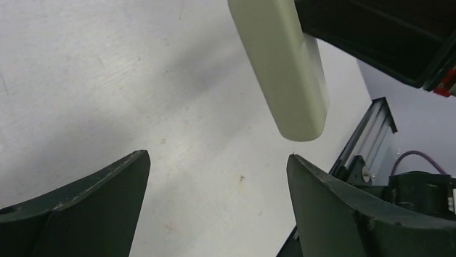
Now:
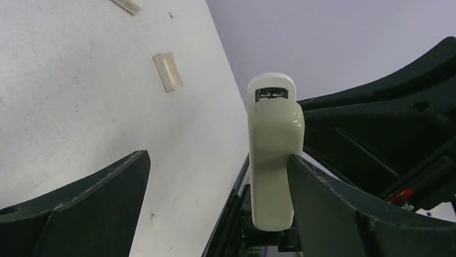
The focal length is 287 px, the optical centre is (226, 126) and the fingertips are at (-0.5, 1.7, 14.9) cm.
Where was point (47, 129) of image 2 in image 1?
[139, 88]
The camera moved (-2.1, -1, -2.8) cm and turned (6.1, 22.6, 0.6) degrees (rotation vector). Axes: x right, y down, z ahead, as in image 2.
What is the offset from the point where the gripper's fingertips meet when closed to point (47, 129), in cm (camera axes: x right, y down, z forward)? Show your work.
Same point in image 1: (139, 88)
Lens distortion: small
With the camera's turn undone = (139, 88) rotated by (-6.1, -22.6, -0.6) degrees = (-9, 116)
Disparity in x = -9 - 47 = -56 px
Pixels from centre = -9 - 226 = -235 px
Depth = (focal length * move right - pixels from centre * move ahead) / disparity = (287 * (-2.1) - (-235) * (-2.8)) / (-56) = (-602.7 - 658) / (-56) = -1260.7 / (-56) = 22.5 cm
Right of the camera ≈ -14.2 cm
Down from the camera ≈ 0.2 cm
Offset = (right, down, depth) - fingertips = (-14.2, 0.2, 22.5) - (-0.5, 1.7, 14.9) = (-13.7, -1.5, 7.6) cm
Between the fingers? no
